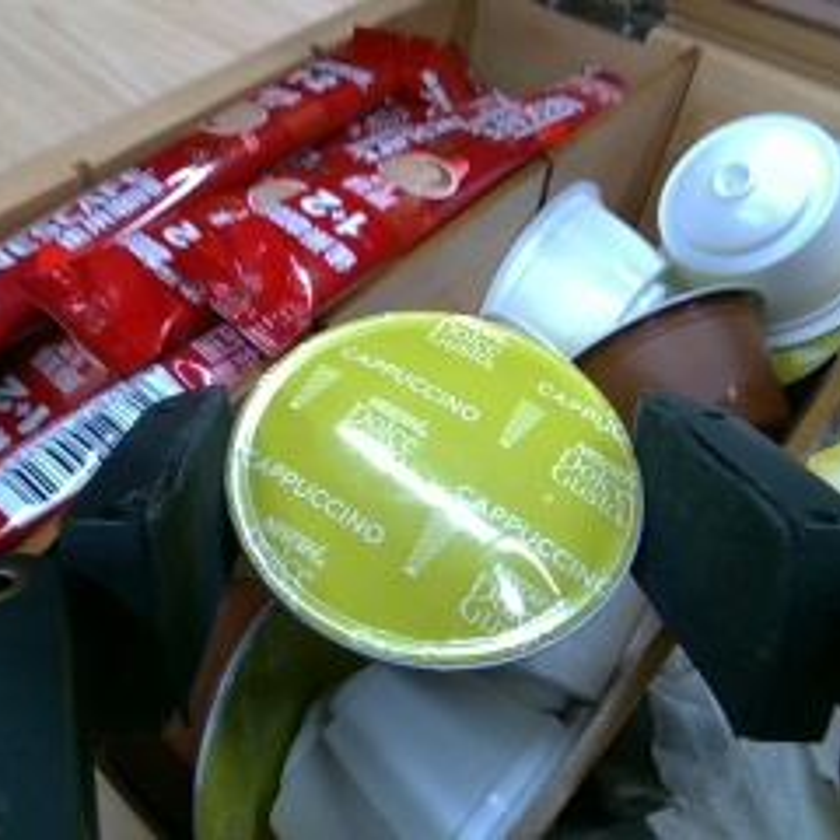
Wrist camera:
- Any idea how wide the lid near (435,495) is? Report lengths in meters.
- 0.046 meters
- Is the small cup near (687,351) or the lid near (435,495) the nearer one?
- the lid
